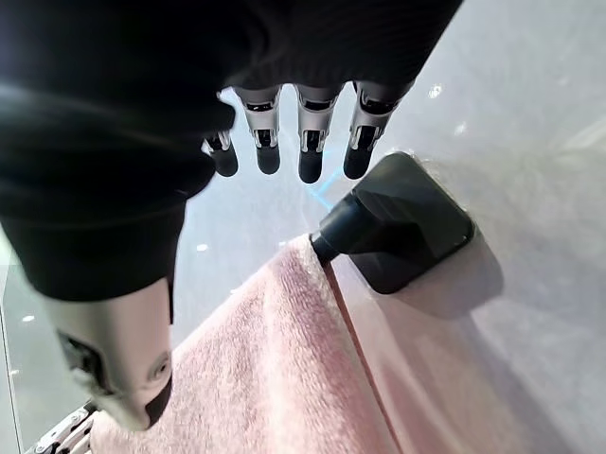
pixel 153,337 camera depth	7.6cm
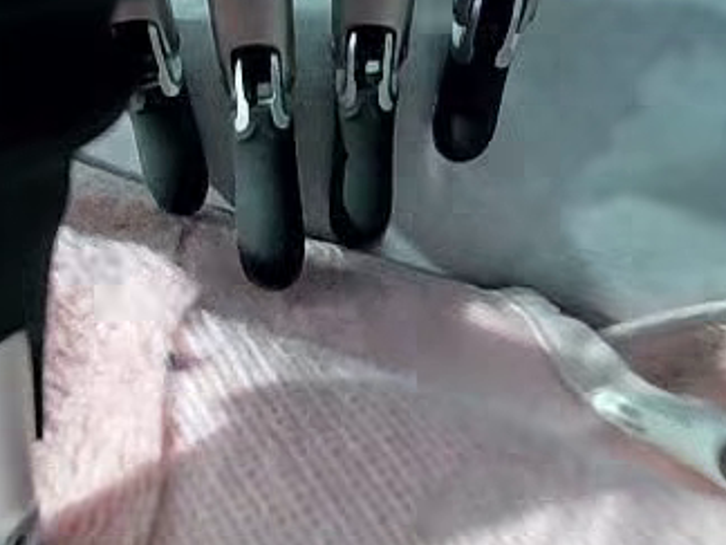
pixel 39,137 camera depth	6.0cm
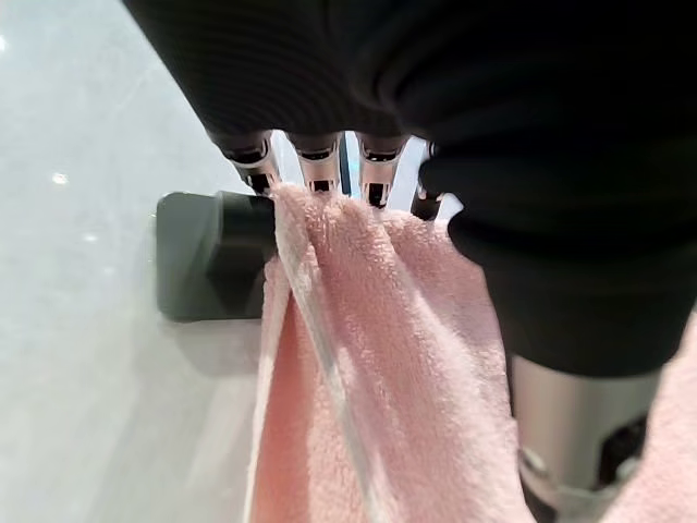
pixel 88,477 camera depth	14.4cm
